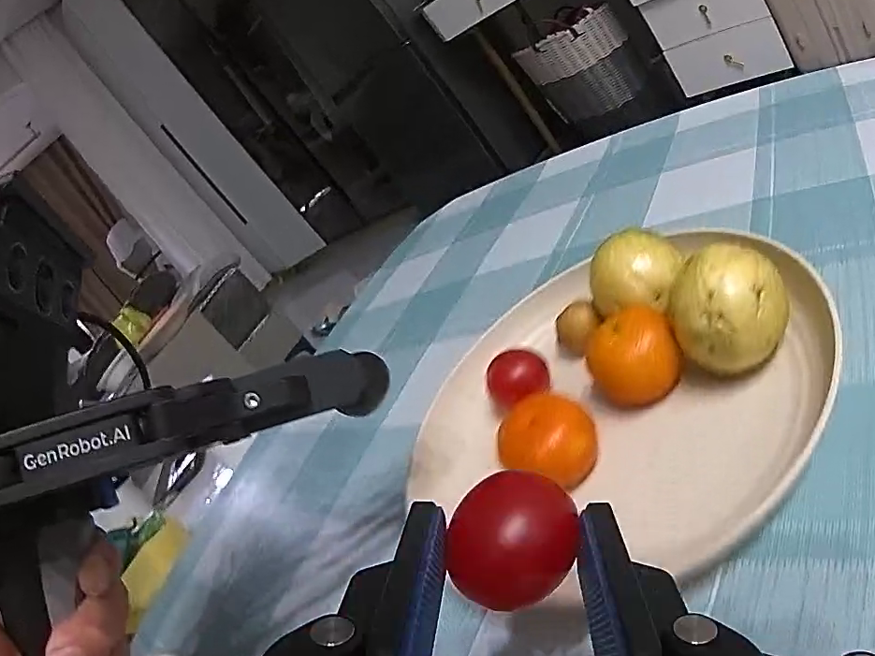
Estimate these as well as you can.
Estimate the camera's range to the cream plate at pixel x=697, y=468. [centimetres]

19.5

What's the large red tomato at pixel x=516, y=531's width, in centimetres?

2.6

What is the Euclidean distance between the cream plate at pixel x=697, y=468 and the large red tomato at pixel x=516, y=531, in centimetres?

10.7

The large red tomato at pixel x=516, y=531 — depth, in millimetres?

111

